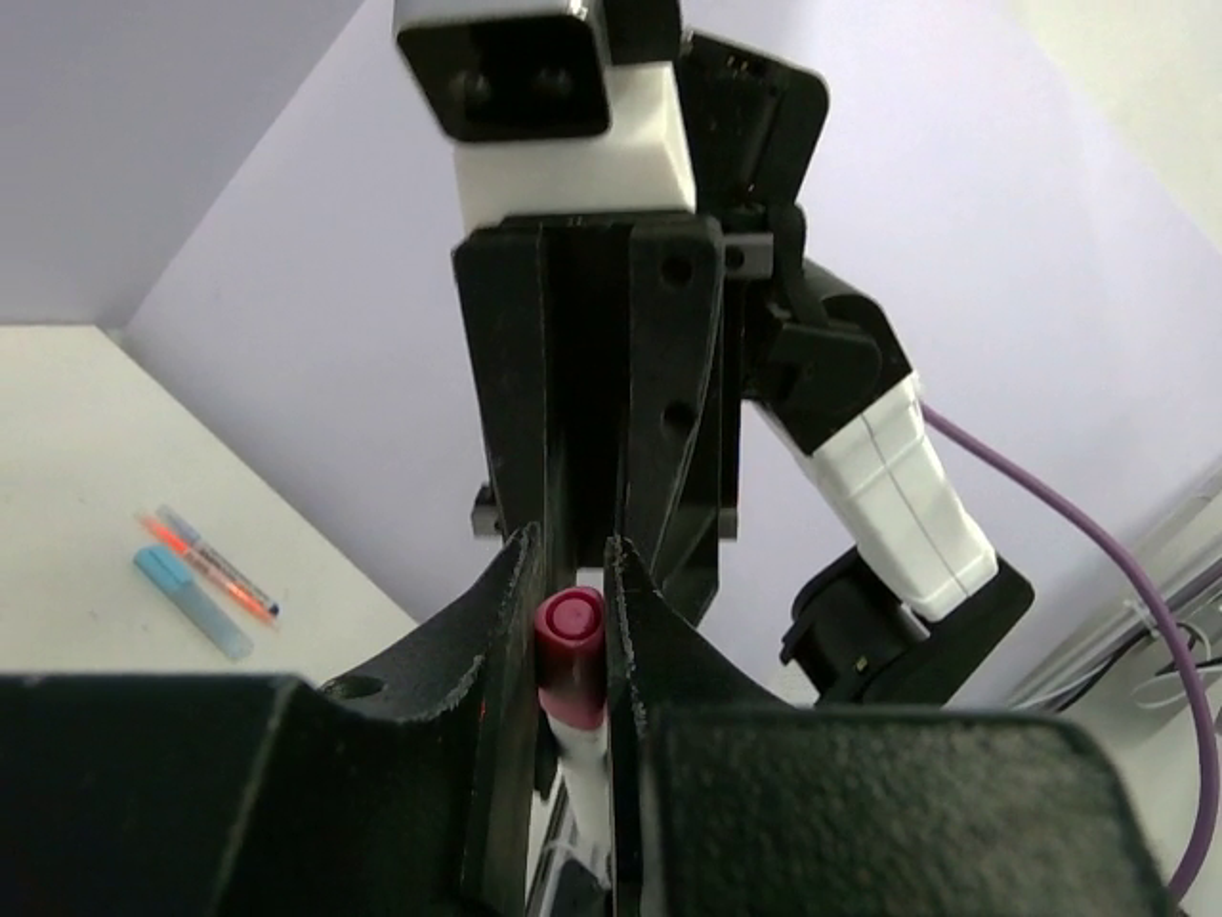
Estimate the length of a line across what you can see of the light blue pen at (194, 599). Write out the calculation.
Real size ≈ 12.0 cm
Edges: (143, 548), (248, 654)
Size in pixels = √((248 - 143)² + (654 - 548)²) = 149 px
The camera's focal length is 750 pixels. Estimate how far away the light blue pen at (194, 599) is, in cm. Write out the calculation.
Depth = focal length · real size / size in pixels = 750 · 12.0 / 149 = 60.4 cm
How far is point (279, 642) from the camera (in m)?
0.642
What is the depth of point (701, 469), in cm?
19.5
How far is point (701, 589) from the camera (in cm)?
20.5
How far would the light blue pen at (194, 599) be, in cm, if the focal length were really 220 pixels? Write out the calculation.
Depth = focal length · real size / size in pixels = 220 · 12.0 / 149 = 17.7 cm
